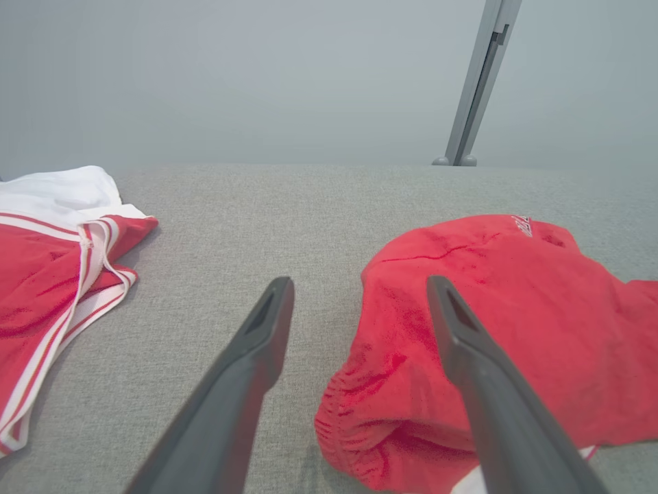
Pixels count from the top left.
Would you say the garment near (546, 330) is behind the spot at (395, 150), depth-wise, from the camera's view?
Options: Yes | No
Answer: No
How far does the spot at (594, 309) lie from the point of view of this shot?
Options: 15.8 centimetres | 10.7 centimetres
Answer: 15.8 centimetres
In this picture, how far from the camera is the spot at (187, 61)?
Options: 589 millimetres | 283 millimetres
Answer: 589 millimetres
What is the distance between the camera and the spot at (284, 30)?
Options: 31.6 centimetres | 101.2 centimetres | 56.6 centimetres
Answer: 56.6 centimetres
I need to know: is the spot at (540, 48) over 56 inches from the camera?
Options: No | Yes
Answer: No
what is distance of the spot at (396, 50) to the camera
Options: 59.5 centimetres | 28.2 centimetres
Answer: 59.5 centimetres
